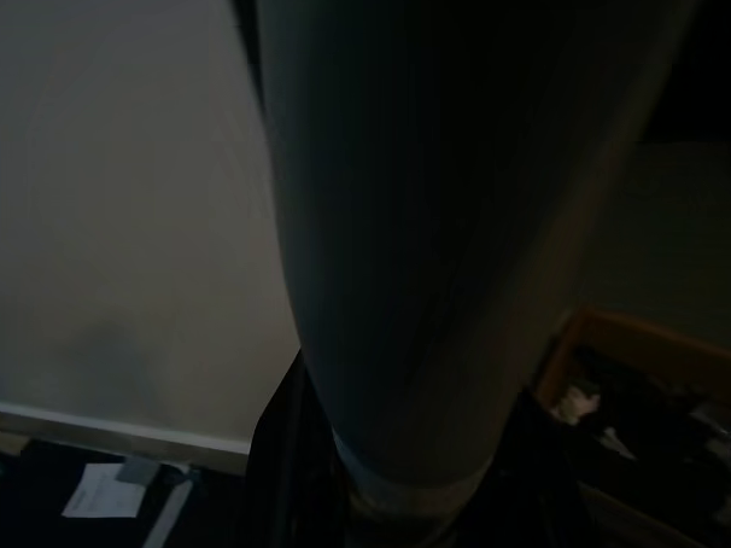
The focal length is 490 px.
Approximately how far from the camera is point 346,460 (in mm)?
67

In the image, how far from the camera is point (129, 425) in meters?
0.858

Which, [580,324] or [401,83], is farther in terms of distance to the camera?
[580,324]

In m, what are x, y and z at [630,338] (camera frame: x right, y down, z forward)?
(0.424, 0.103, 0.782)

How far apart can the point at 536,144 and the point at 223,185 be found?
16.66 inches

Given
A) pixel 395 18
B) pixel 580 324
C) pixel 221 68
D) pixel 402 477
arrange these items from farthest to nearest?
pixel 580 324
pixel 221 68
pixel 402 477
pixel 395 18

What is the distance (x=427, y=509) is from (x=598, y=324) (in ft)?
2.711

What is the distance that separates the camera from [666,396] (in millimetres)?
749

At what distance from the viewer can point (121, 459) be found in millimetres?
907

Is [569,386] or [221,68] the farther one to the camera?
[569,386]

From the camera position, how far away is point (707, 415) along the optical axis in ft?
2.265

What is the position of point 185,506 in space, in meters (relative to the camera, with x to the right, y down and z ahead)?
(-0.306, 0.394, 0.827)

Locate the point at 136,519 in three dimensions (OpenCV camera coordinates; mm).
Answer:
(-385, 414, 821)

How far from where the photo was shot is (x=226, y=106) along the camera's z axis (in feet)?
1.259

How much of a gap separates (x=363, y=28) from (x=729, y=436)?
83.0 cm

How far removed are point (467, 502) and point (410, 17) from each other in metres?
0.062

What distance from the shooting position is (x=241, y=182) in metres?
0.432

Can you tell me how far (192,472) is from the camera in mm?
870

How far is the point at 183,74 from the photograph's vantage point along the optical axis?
372mm

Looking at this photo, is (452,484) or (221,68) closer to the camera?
(452,484)

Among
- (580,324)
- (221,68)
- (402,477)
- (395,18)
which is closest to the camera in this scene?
(395,18)

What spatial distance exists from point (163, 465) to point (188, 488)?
0.247 feet
